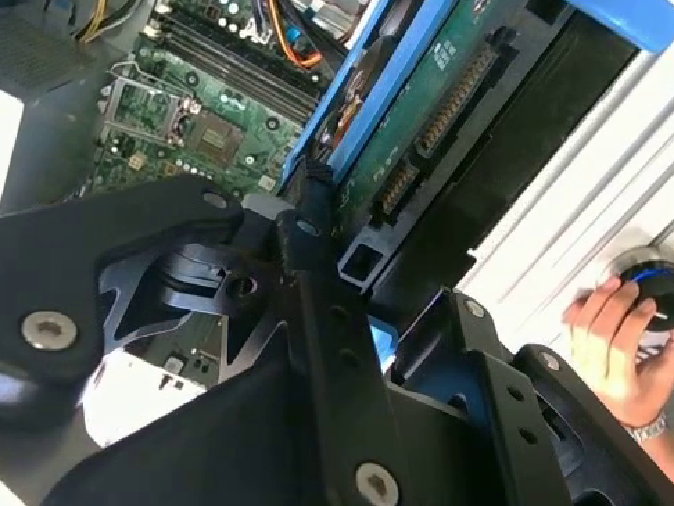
- what is distance of the spot at x=322, y=451 to the camera
Give it in centimetres. Round it. Number only.
= 7
- how much behind the spot at x=74, y=64 is the spot at x=658, y=167
Give it in centimetres. Round it. Number only.
= 8
- Depth ordering question: the spot at x=380, y=320 in front of the spot at x=76, y=254 relative to the camera? (Y/N)
= N
- Given 7cm, is the spot at x=309, y=284 nearer the camera than that? (Y/N)
= N
